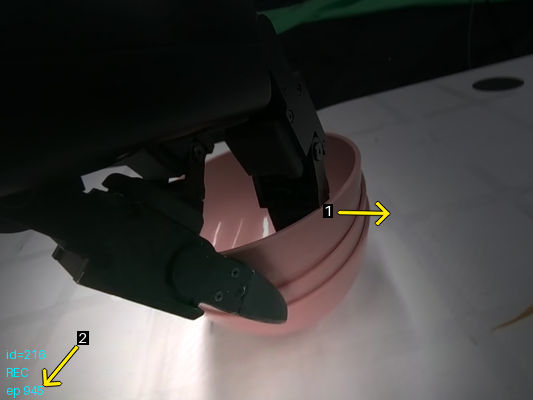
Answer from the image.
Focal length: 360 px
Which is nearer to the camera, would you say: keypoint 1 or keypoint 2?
keypoint 2
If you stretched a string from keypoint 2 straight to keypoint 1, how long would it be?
10.2 inches
